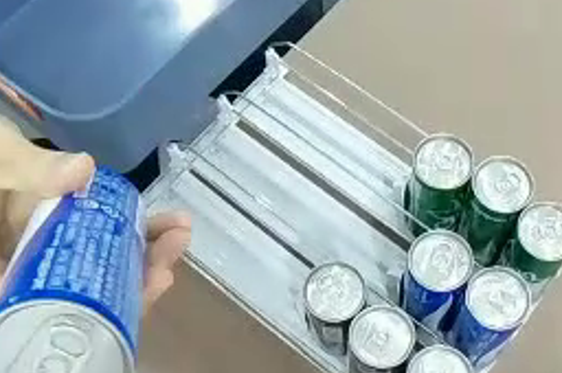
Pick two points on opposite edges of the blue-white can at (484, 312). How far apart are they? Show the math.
True span: about 4.8 cm
Opposite edges: (462, 301), (517, 328)
Apparent span = sqrt((517 - 462)^2 + (328 - 301)^2) = 61 px
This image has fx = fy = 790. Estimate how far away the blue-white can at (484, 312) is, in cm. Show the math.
Depth = focal length * true span / apparent span = 790 * 4.8 / 61 = 62.2 cm
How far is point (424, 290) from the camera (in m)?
0.61
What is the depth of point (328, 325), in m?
0.62
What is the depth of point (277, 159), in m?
0.81
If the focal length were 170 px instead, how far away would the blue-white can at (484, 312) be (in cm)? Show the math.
Depth = focal length * true span / apparent span = 170 * 4.8 / 61 = 13.4 cm
